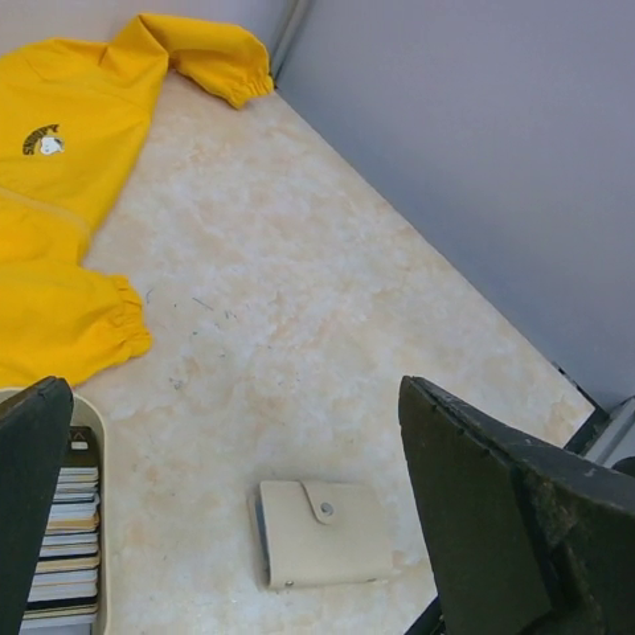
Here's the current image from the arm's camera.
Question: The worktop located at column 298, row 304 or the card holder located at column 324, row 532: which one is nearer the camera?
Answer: card holder

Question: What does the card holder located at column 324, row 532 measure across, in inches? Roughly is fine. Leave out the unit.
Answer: 3

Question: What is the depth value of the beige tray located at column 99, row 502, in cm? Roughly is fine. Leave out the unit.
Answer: 39

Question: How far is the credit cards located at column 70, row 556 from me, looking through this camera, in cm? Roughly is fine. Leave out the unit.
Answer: 36

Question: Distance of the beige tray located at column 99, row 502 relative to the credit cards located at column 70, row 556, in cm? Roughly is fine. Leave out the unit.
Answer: 4

